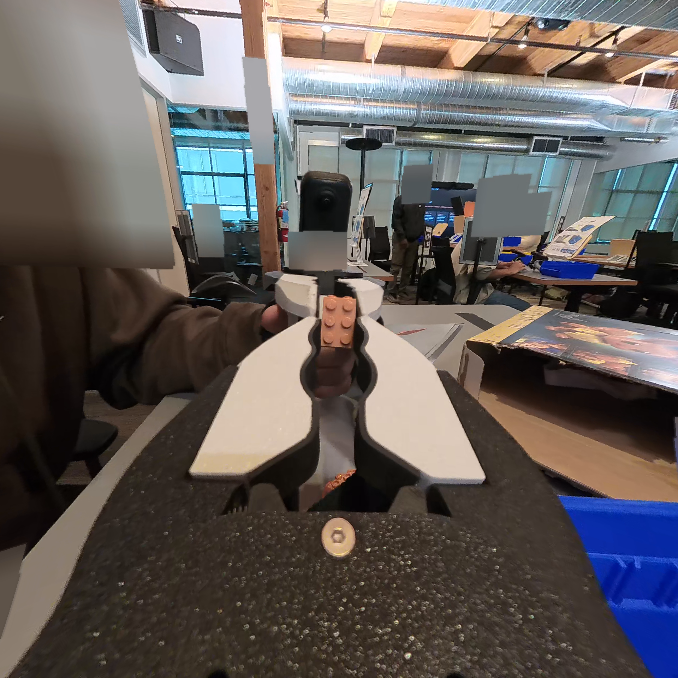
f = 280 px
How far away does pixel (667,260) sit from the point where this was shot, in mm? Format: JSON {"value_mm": 2957}
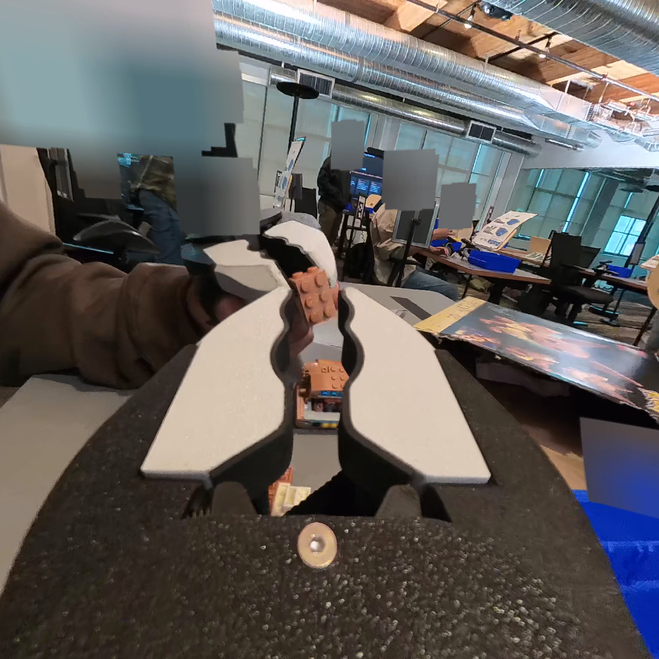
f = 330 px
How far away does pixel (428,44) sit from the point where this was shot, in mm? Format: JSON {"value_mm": 4163}
